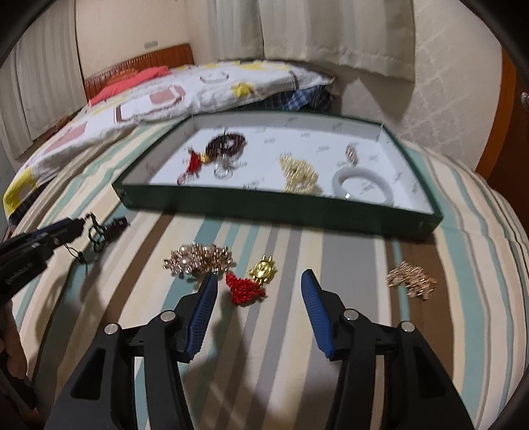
After flipping this image so left swaps with right, is the smaller gold brooch seen at (412,281) on the right or left? Format: JSON
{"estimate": "left"}

To bring the smaller gold brooch seen at (412,281) to the middle of the view, should the viewport pan right or left? Format: JSON
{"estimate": "right"}

